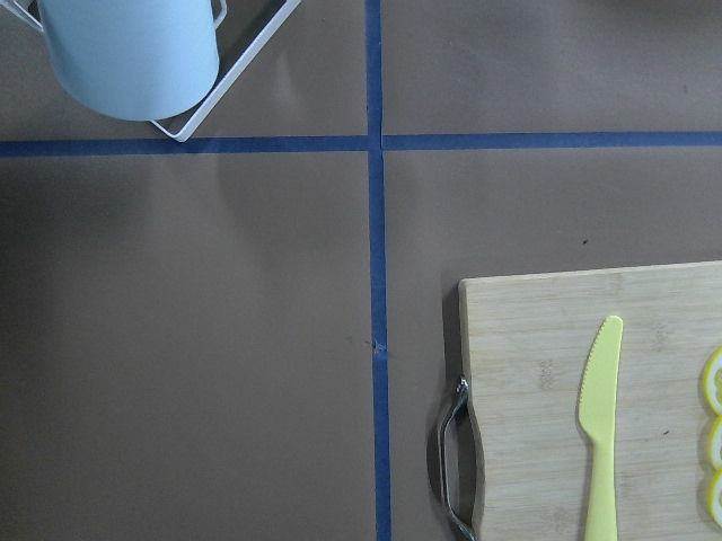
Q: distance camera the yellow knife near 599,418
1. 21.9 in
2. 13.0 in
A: 2.
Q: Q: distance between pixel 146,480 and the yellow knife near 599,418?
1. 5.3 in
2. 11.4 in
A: 2.
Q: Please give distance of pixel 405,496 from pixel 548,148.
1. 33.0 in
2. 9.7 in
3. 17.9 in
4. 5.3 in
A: 2.
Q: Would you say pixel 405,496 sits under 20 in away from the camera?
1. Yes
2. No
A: 1.
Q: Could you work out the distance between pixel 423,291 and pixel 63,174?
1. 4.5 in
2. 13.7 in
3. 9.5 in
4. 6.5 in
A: 3.
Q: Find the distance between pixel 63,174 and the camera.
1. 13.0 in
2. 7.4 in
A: 1.
